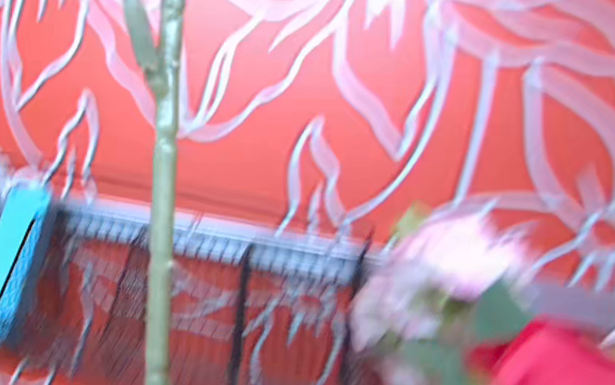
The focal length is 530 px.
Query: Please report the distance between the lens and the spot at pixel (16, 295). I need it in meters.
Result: 0.469 m.
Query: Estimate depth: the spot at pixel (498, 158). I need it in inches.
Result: 23.0 in.
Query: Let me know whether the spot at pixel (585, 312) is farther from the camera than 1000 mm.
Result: No.
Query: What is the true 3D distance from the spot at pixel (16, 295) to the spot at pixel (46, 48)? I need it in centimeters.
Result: 27.5 cm.
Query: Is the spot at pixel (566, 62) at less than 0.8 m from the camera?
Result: Yes.
